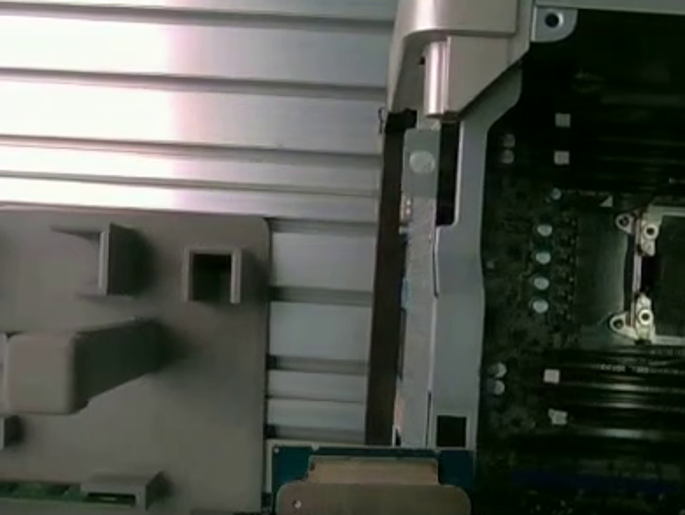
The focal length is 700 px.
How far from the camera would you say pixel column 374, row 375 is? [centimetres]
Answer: about 38.3 centimetres
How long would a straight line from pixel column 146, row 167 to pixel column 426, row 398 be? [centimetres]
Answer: about 24.3 centimetres
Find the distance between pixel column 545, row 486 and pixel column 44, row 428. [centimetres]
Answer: about 28.1 centimetres
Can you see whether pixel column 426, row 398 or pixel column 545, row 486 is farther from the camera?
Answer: pixel column 545, row 486
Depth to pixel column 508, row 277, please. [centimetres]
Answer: about 37.9 centimetres
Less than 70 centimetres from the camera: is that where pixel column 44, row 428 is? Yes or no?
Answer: yes
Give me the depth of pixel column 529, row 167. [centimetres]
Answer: about 37.9 centimetres
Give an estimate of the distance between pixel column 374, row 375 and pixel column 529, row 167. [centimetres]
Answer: about 14.2 centimetres
